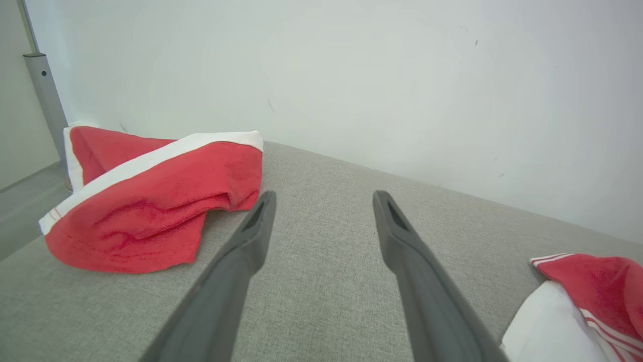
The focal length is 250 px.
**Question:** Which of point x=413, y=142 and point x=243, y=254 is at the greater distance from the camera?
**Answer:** That would be point x=413, y=142.

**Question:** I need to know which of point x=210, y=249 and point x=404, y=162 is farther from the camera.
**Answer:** Point x=404, y=162 is farther.

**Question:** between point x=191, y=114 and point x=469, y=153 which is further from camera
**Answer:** Point x=191, y=114 is the more distant one.

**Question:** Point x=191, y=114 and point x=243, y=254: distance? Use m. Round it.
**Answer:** Looks like 0.64 metres.

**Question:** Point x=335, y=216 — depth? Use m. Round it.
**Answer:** Roughly 0.27 metres.

